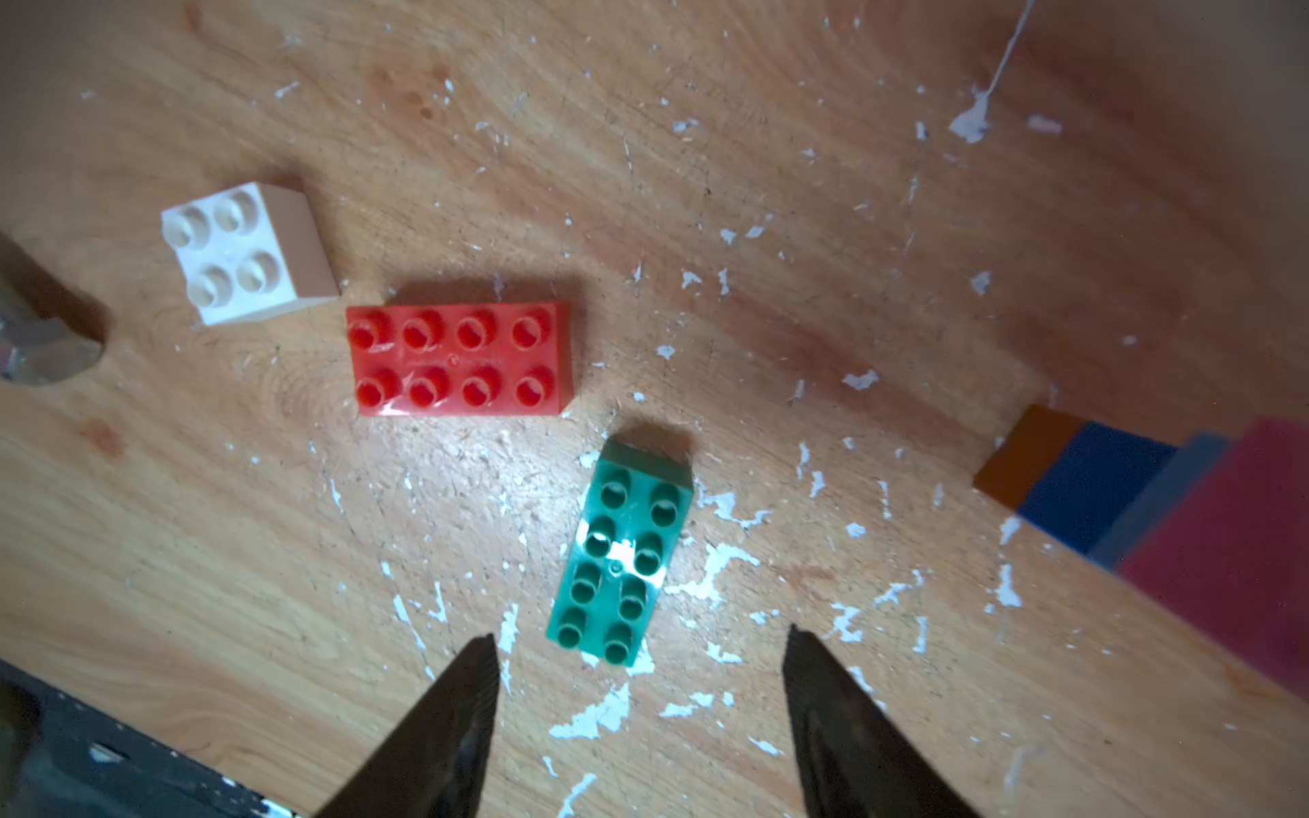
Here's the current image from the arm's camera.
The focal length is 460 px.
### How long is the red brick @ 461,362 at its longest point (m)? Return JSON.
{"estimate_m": 0.065}

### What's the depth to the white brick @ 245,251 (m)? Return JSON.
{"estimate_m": 0.133}

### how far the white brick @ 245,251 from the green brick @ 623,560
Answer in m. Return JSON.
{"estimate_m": 0.141}

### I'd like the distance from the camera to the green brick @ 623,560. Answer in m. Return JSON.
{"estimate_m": 0.146}

